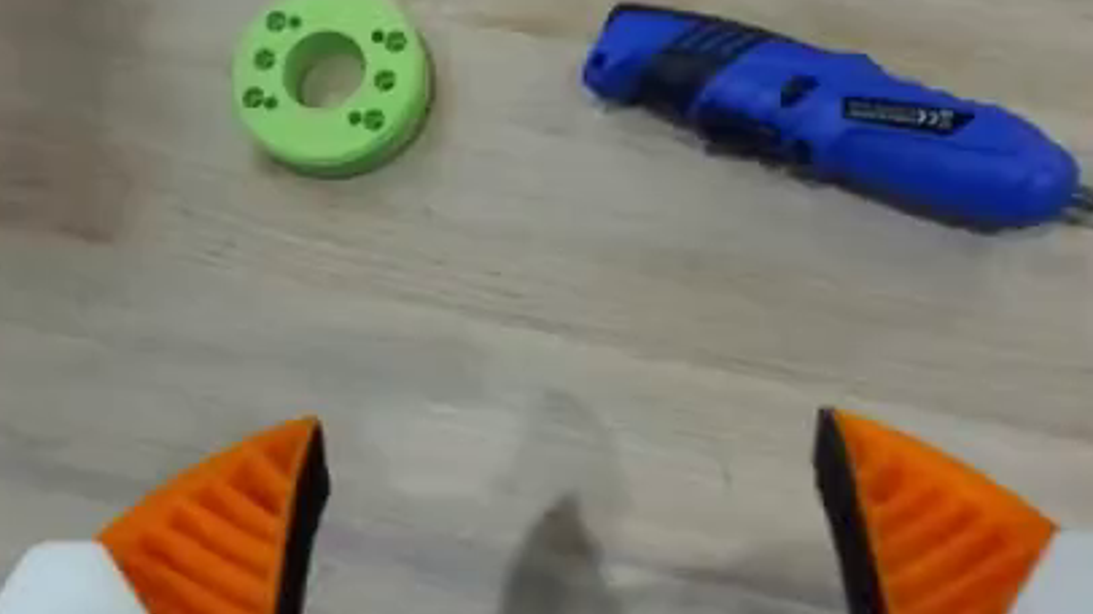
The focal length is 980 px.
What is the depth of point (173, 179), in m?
0.463
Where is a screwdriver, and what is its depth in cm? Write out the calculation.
Pixel: (792, 103)
Opposite edges: (839, 185), (877, 64)
Size in the image = sqrt((877 - 839)**2 + (185 - 64)**2) = 127 px
Physical size ~ 5.0 cm
Depth = focal length * physical size / size in the image = 980 * 5.0 / 127 = 38.6 cm
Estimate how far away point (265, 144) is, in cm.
44.1
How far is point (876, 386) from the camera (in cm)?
41.5
